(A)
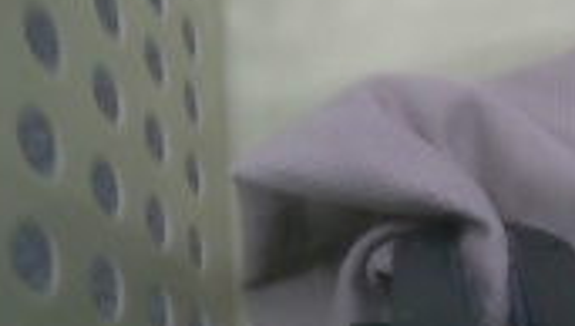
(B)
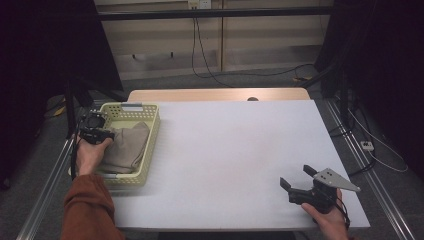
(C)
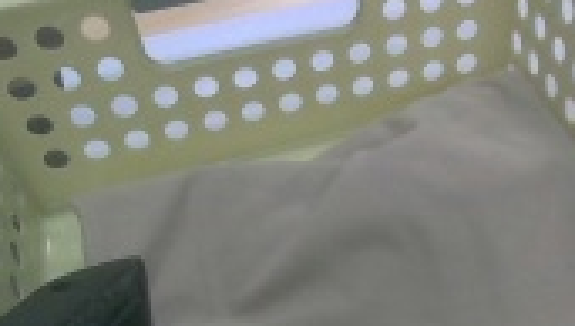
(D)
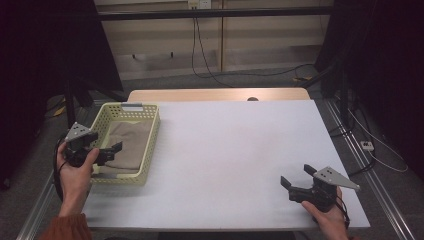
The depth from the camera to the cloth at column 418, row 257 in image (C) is 22.2 centimetres.
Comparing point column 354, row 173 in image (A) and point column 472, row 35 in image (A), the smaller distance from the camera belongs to point column 354, row 173 in image (A).
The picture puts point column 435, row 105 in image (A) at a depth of 12.1 centimetres.
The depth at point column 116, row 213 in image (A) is 11.2 centimetres.
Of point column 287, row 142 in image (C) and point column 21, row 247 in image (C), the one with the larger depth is point column 287, row 142 in image (C).
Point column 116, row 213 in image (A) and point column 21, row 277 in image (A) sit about 2.5 centimetres from each other.
